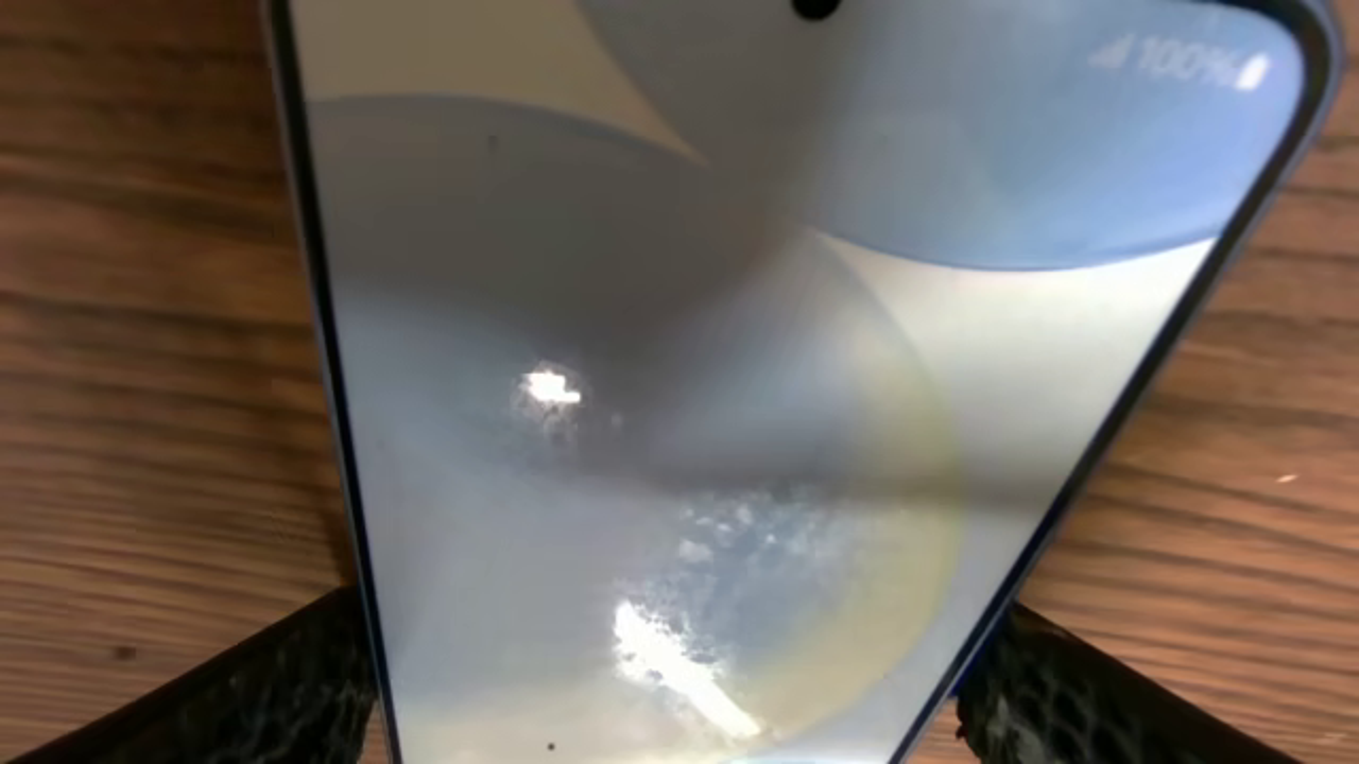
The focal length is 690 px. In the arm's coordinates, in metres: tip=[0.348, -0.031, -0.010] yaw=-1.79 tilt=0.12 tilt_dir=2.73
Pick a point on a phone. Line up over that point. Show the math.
Phone: at (767, 257)
Spot straight below the gripper: (674, 627)
Gap right in the picture: about 0.008 m
Gap up in the picture: about 0.057 m
Picture right, in the arm's axes = (cos(yaw), sin(yaw)) = (cos(-1.79), sin(-1.79)) = (-0.217, -0.976)
Picture up, in the arm's axes = (-sin(yaw), cos(yaw)) = (0.976, -0.217)
Move = gap right * picture right + gap up * picture up = 0.008 * (-0.217, -0.976) + 0.057 * (0.976, -0.217) = (0.054, -0.020) m
Goal = tip + move = (0.348, -0.031) + (0.054, -0.020) = (0.402, -0.051) m
Distance to move = sqrt(0.054^2 + (-0.020)^2) = 0.058 m
Lined up before moving (within 0.02 m)? 0.058 >= 0.02, so no
